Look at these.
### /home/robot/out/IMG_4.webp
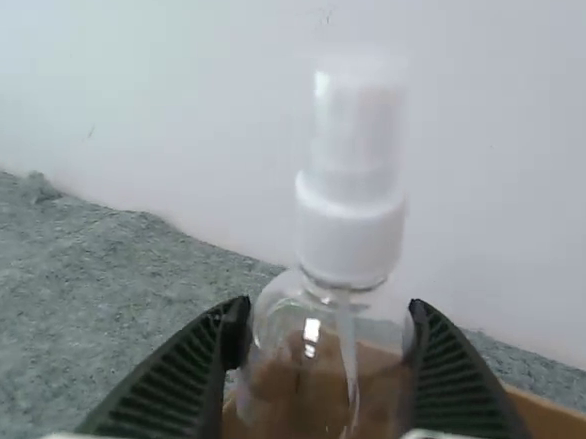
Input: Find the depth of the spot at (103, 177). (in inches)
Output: 14.0 in.
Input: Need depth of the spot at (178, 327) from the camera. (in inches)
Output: 9.5 in.
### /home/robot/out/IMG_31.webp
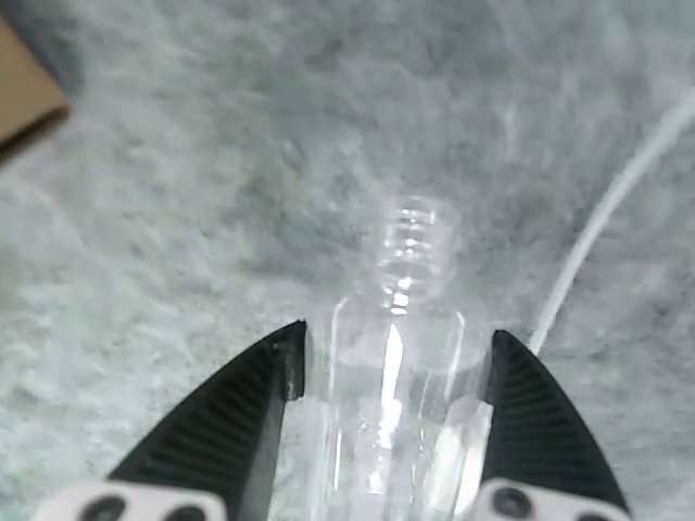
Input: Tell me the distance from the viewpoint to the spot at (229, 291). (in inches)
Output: 5.5 in.
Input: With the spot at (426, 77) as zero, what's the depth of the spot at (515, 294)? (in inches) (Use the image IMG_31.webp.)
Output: 1.3 in.
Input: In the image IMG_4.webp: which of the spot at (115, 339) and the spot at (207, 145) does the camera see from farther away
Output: The spot at (207, 145).
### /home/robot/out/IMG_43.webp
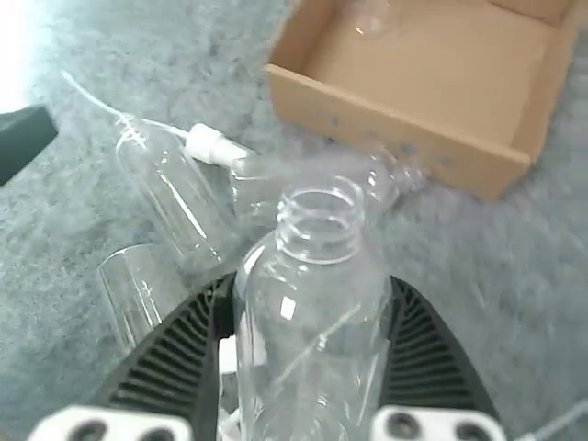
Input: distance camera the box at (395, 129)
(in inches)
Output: 9.8 in.
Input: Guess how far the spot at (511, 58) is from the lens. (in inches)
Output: 12.2 in.
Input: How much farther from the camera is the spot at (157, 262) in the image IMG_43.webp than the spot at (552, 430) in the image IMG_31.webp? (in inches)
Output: 7.1 in.
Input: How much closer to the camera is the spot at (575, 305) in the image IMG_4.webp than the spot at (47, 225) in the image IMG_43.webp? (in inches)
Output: 1.9 in.
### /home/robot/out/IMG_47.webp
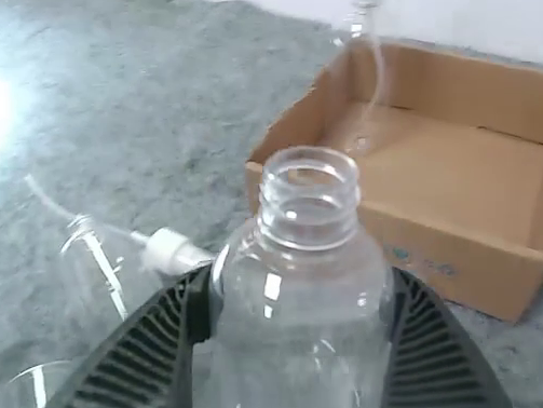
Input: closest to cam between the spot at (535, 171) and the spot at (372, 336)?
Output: The spot at (372, 336).
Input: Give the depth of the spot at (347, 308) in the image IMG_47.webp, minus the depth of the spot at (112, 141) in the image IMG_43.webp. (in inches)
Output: -7.6 in.
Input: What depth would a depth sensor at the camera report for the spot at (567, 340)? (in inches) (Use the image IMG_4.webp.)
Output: 9.7 in.
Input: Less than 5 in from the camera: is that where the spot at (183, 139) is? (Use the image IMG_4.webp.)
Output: No.
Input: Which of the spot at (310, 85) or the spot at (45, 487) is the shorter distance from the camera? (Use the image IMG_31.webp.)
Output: The spot at (310, 85).
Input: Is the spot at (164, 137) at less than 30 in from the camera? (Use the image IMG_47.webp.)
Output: Yes.
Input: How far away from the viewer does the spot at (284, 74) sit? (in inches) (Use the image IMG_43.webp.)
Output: 10.0 in.
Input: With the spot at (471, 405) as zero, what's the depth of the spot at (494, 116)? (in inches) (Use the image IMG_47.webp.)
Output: 11.8 in.
